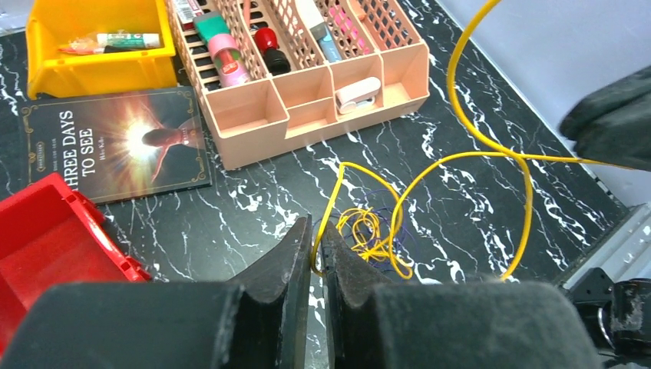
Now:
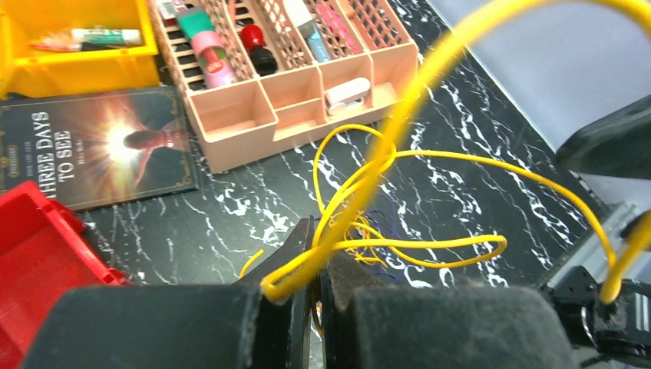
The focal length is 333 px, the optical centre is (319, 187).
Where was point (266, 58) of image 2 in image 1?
[278, 59]
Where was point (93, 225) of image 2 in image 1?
[112, 218]
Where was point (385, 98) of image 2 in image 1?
[396, 98]
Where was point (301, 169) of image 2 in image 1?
[312, 167]
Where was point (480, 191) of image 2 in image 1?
[493, 190]
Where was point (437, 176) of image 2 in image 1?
[448, 175]
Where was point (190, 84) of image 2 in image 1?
[206, 85]
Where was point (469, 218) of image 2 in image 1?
[481, 217]
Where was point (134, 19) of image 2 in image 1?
[155, 23]
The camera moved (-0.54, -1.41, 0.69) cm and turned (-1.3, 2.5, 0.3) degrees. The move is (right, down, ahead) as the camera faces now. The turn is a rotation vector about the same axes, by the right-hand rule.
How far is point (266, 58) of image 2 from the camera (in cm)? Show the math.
Match in image 1: (278, 59)
Lens distortion: small
Without the rotation = (278, 59) rotated by (1.3, -2.5, -0.3) degrees = (262, 50)
Shift in y = 50 − 58 = -8 px, too small to triangulate
Estimated depth ≈ 47.1 cm
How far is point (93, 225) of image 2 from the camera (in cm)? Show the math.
Match in image 1: (112, 218)
Lens distortion: small
Without the rotation = (112, 218) rotated by (1.3, -2.5, -0.3) degrees = (92, 212)
Shift in y = 212 − 225 = -13 px
Pixels from centre = 212 − 187 = 25 px
Depth = (focal length × move down − pixels from centre × move ahead) / shift = (333 × (-1.41) − 25 × 0.69) / (-13) = (-469.53 − 17.25) / (-13) = -486.78 / (-13) = 37.4 cm
